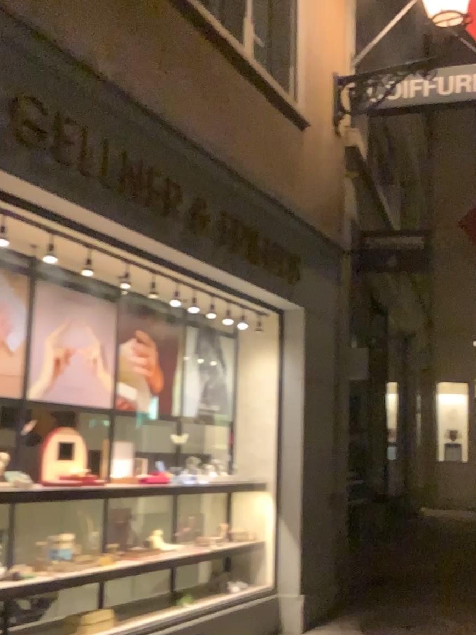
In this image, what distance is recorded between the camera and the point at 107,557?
4815mm

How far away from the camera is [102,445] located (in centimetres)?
502

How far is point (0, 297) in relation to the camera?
14.1ft

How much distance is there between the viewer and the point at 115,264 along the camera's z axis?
4.65m

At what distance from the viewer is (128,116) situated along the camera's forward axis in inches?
170

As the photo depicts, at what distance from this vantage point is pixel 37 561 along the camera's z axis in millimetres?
4381

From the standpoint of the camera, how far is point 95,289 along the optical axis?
16.6 ft

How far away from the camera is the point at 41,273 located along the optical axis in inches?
184
